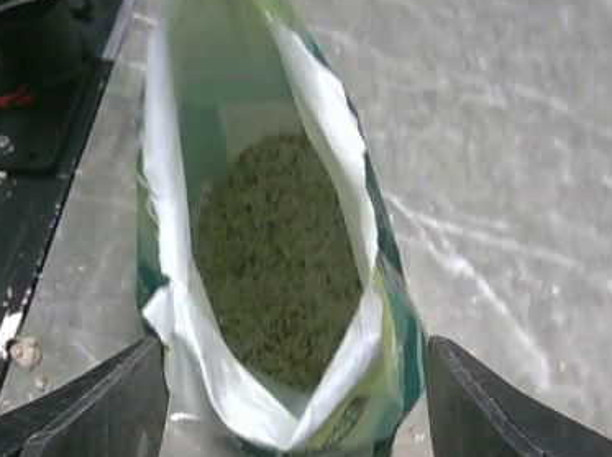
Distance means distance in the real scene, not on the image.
range the spot at 13,17 to the spot at 594,207 - 40.4 centimeters
farther from lens, the spot at 509,23 or the spot at 438,405 - the spot at 509,23
the spot at 422,43 observed depth - 52.5 centimeters
camera depth of the spot at 13,17 - 43.0 centimeters
distance between the spot at 422,43 and the spot at 87,81 - 26.1 centimeters
dist the spot at 438,405 to the spot at 509,23 - 47.7 centimeters
